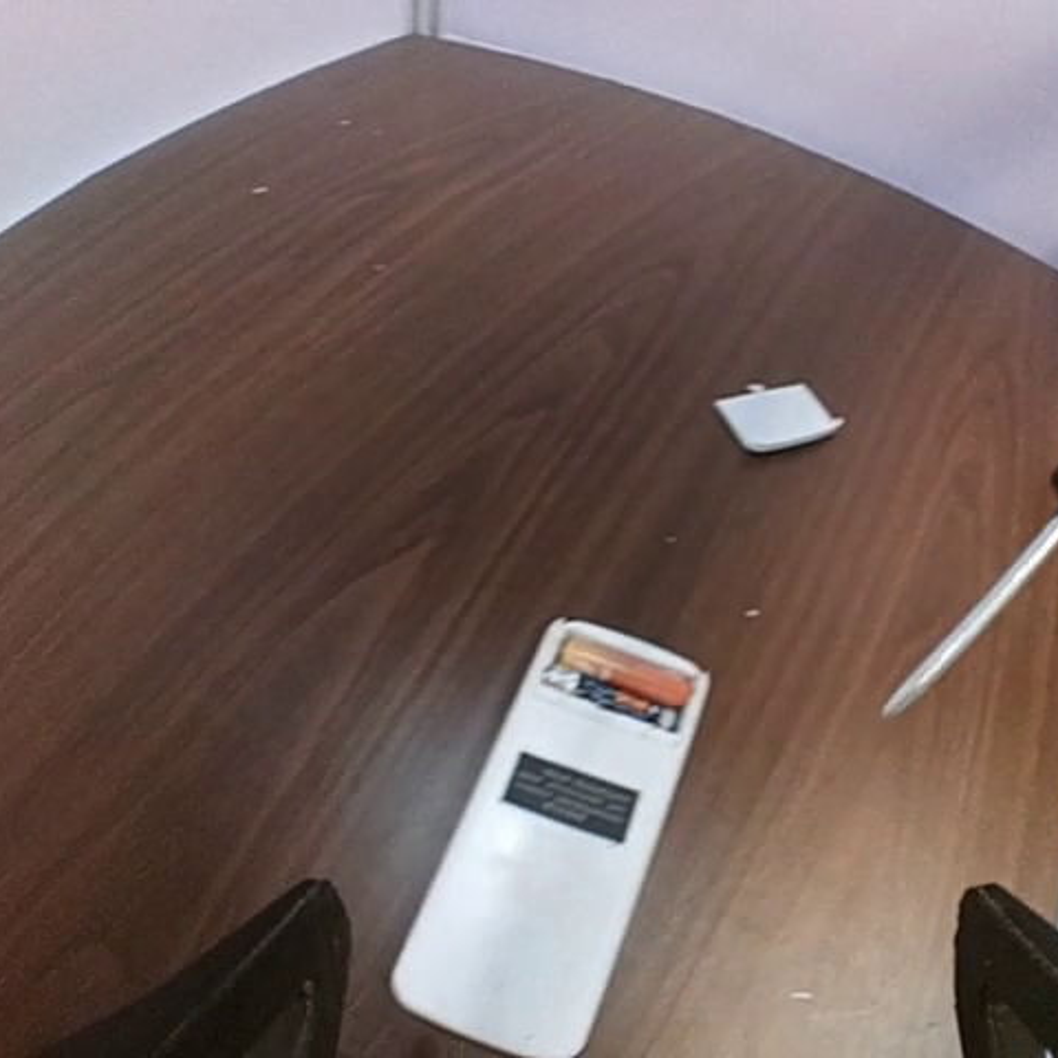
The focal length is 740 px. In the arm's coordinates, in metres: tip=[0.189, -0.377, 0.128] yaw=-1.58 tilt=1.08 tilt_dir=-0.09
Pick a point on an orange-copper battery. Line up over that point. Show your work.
Orange-copper battery: pixel (629, 668)
Going straight down, the gripper lands at: (587, 981)
Gap right in the picture ≈ 0.010 m
Gap up in the picture ≈ 0.098 m
Picture right, in the arm's axes = (cos(yaw), sin(yaw)) = (cos(-1.58), sin(-1.58)) = (-0.009, -1.000)
Picture up, in the arm's axes = (-sin(yaw), cos(yaw)) = (1.000, -0.009)
Move = gap right · picture right + gap up · picture up = 0.010 · (-0.009, -1.000) + 0.098 · (1.000, -0.009) = (0.098, -0.011) m
Goal = tip + move = (0.189, -0.377) + (0.098, -0.011) = (0.287, -0.388) m
Length of the move = √(0.098² + (-0.011)²) = 0.099 m
Lined up before the move (within 0.02 m)? 0.099 ≥ 0.02, so no
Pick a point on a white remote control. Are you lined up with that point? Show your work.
White remote control: pixel (547, 862)
Going straight down, the gripper lands at: (587, 981)
Gap right in the picture ≈ -0.012 m
Gap up in the picture ≈ 0.033 m
Picture right, in the arm's axes = (cos(yaw), sin(yaw)) = (cos(-1.58), sin(-1.58)) = (-0.009, -1.000)
Picture up, in the arm's axes = (-sin(yaw), cos(yaw)) = (1.000, -0.009)
Move = gap right · picture right + gap up · picture up = -0.012 · (-0.009, -1.000) + 0.033 · (1.000, -0.009) = (0.033, 0.012) m
Goal = tip + move = (0.189, -0.377) + (0.033, 0.012) = (0.222, -0.365) m
Length of the move = √(0.033² + 0.012²) = 0.035 m
Lined up (within 0.02 m)? 0.035 ≥ 0.02, so no
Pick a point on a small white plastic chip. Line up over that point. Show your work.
Small white plastic chip: pixel (779, 417)
Going straight down, the gripper lands at: (587, 981)
Gap right in the picture ≈ 0.077 m
Gap up in the picture ≈ 0.235 m
Picture right, in the arm's axes = (cos(yaw), sin(yaw)) = (cos(-1.58), sin(-1.58)) = (-0.009, -1.000)
Picture up, in the arm's axes = (-sin(yaw), cos(yaw)) = (1.000, -0.009)
Move = gap right · picture right + gap up · picture up = 0.077 · (-0.009, -1.000) + 0.235 · (1.000, -0.009) = (0.234, -0.079) m
Goal = tip + move = (0.189, -0.377) + (0.234, -0.079) = (0.423, -0.456) m
Length of the move = √(0.234² + (-0.079)²) = 0.247 m
Lined up before the move (within 0.02 m)? 0.247 ≥ 0.02, so no
